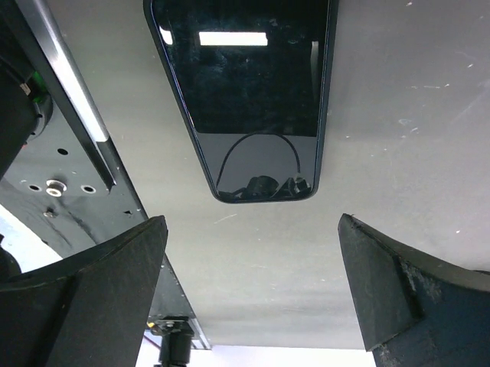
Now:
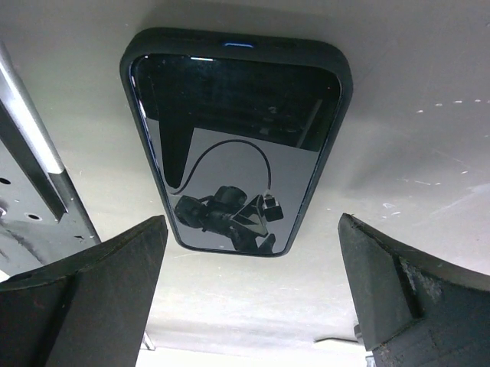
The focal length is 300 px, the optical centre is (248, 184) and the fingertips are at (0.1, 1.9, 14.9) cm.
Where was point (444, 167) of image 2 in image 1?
[448, 63]
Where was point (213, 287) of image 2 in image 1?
[255, 256]
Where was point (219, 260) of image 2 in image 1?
[255, 219]
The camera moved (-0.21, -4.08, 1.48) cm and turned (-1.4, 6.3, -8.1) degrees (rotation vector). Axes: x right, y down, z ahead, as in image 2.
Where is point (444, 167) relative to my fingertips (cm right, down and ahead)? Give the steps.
Match in image 1: (448, 63)
Lens distortion: small
Corrected for the turn = (448, 63) rotated by (1.4, -6.3, 8.1) degrees = (419, 88)
Parallax in y = 88 − 167 = -79 px
Pixels from centre = 88 − 184 = -96 px
Depth = (focal length × move down − pixels from centre × move ahead) / parallax = (300 × (-4.08) − (-96) × 1.48) / (-79) = (-1224 − (-142.08)) / (-79) = -1081.92 / (-79) = 13.7 cm
Right of the camera = (x − centre x) × depth / focal length = (444 − 248) × 13.7 / 300 = 9.0 cm
Down from the camera = (y − centre y) × depth / focal length = (167 − 184) × 13.7 / 300 = -0.8 cm
From the fingertips = (right, down, depth) − fingertips = (9.0, -0.8, 13.7) − (0.1, 1.9, 14.9) = (8.9, -2.7, -1.2) cm
Between the fingers? no
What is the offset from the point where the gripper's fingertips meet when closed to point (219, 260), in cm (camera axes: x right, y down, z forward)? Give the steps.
Match in image 1: (255, 219)
Lens distortion: small
Corrected for the turn = (255, 219) rotated by (1.4, -6.3, 8.1) degrees = (218, 210)
Parallax in y = 210 − 260 = -50 px
Pixels from centre = 210 − 184 = 26 px
Depth = (focal length × move down − pixels from centre × move ahead) / parallax = (300 × (-4.08) − 26 × 1.48) / (-50) = (-1224 − 38.48) / (-50) = -1262.48 / (-50) = 25.2 cm
Right of the camera = (x − centre x) × depth / focal length = (219 − 248) × 25.2 / 300 = -2.4 cm
Down from the camera = (y − centre y) × depth / focal length = (260 − 184) × 25.2 / 300 = 6.4 cm
From the fingertips = (right, down, depth) − fingertips = (-2.4, 6.4, 25.2) − (0.1, 1.9, 14.9) = (-2.5, 4.5, 10.3) cm
Between the fingers? no
